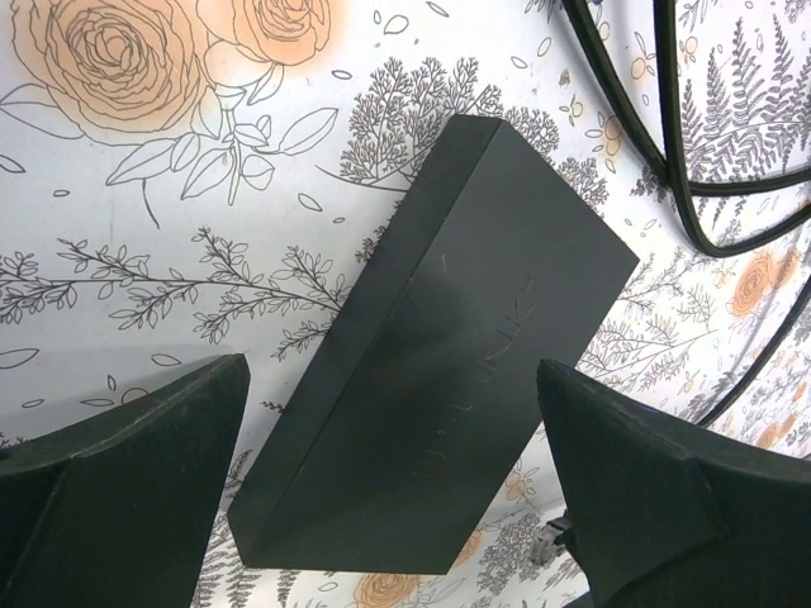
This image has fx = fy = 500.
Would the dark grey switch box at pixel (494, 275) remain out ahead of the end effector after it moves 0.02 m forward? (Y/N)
Y
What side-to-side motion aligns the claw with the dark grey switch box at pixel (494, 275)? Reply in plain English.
With respect to the gripper tips, the lateral displacement of the dark grey switch box at pixel (494, 275) is 0.034 m to the right.
